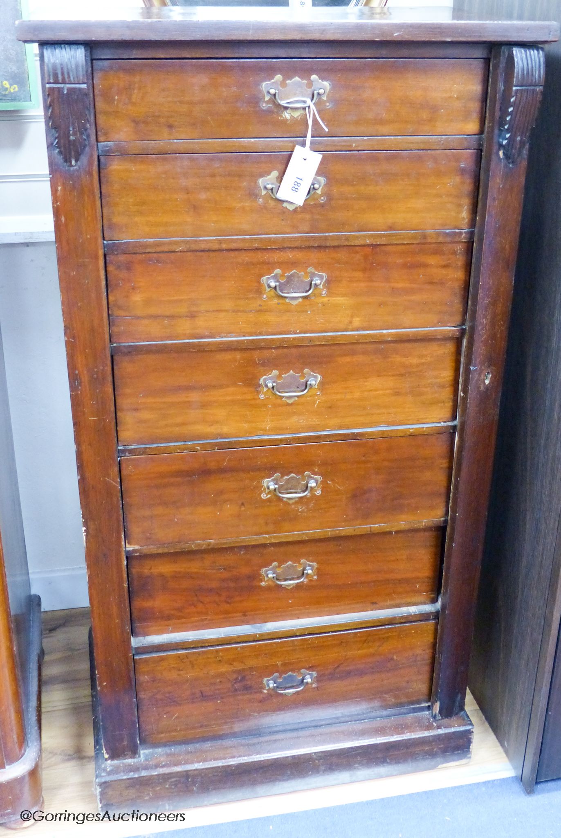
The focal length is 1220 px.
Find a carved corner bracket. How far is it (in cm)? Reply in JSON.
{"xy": [67, 100], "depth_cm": 138.5}
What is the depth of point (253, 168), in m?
1.462
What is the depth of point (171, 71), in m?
1.410
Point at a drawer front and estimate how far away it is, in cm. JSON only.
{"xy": [258, 116], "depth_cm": 144.0}
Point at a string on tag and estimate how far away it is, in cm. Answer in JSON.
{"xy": [309, 116], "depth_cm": 144.5}
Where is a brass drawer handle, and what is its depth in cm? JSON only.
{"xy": [295, 92], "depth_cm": 143.4}
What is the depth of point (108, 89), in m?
1.404
